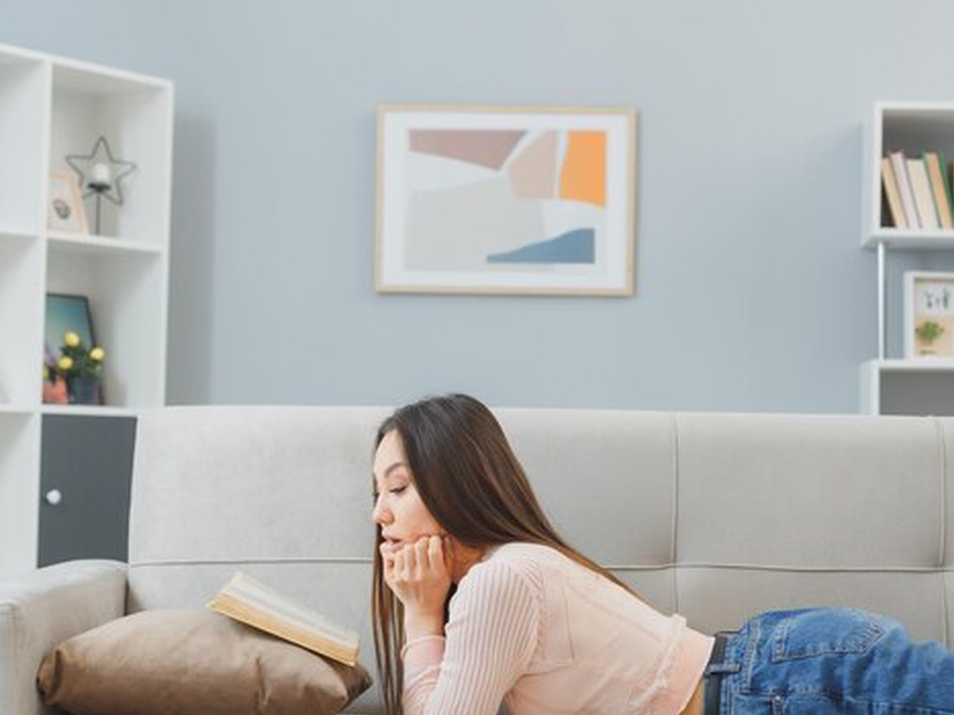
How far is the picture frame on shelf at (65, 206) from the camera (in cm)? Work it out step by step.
Edge pixels: (67, 169), (68, 234)
True span ~ 15.9 cm
Span in pixels = sqrt((68 - 67)**2 + (234 - 169)**2) = 65 px
Focal length ~ 1610 px
Depth = focal length * true span / span in pixels = 1610 * 15.9 / 65 = 393.8 cm
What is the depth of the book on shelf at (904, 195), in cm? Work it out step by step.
Edge pixels: (896, 152), (915, 229)
True span ~ 19.6 cm
Span in pixels = sqrt((915 - 896)**2 + (229 - 152)**2) = 79 px
Depth = focal length * true span / span in pixels = 1610 * 19.6 / 79 = 399.4 cm
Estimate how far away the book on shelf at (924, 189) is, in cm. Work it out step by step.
Edge pixels: (914, 158), (931, 230)
True span ~ 18.2 cm
Span in pixels = sqrt((931 - 914)**2 + (230 - 158)**2) = 74 px
Depth = focal length * true span / span in pixels = 1610 * 18.2 / 74 = 396.0 cm
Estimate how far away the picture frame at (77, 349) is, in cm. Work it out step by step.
Edge pixels: (74, 294), (74, 405)
True span ~ 27.9 cm
Span in pixels = 405 - 294 = 111 px
Depth = focal length * true span / span in pixels = 1610 * 27.9 / 111 = 404.7 cm
